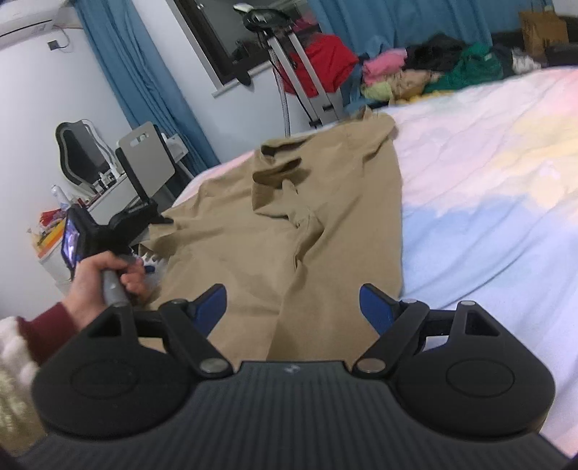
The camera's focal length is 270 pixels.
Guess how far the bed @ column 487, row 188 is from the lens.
Looks like 24.4 cm.
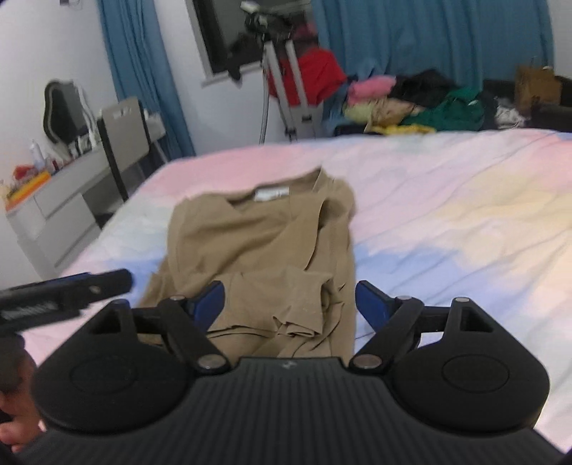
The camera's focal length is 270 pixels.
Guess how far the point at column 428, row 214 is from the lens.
Looks like 32.6 cm.
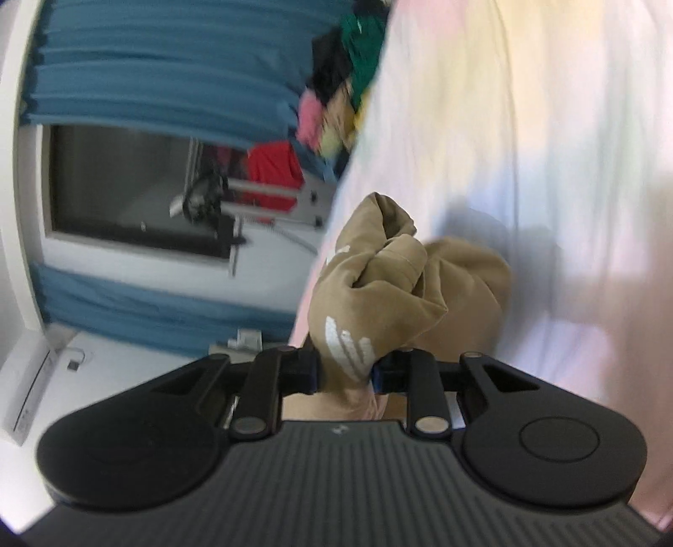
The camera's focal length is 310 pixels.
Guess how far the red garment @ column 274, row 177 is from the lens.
Looks like 137.3 cm.
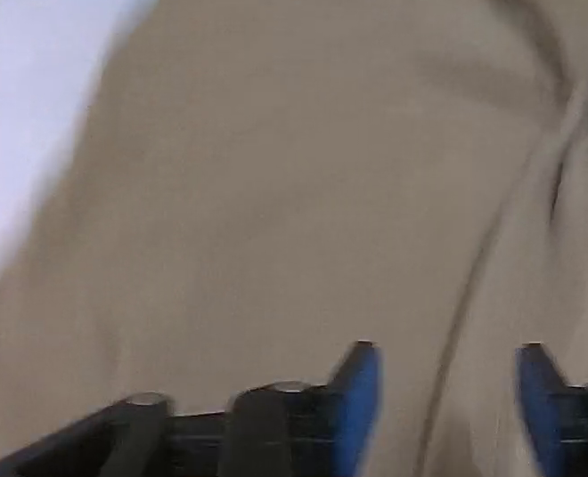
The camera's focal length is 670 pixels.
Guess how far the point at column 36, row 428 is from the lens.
Looks like 22.6 cm.
